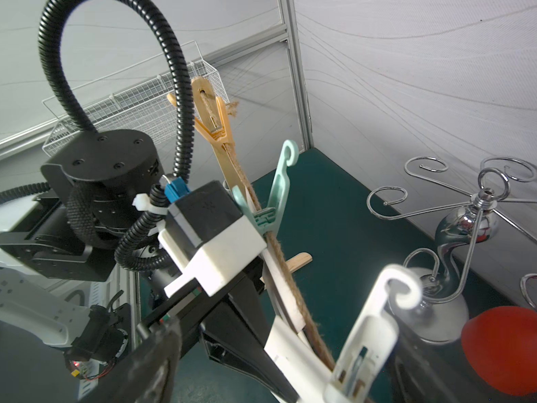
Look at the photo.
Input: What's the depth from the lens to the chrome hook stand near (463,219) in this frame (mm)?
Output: approximately 291 mm
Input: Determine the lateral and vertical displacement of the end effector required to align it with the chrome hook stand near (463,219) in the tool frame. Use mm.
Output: 233 mm to the right / 63 mm down
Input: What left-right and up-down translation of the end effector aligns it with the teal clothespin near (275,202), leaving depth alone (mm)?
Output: 3 mm to the left / 22 mm up
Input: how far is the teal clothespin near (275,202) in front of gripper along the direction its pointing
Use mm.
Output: approximately 66 mm
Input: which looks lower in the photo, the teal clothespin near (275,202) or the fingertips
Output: the fingertips
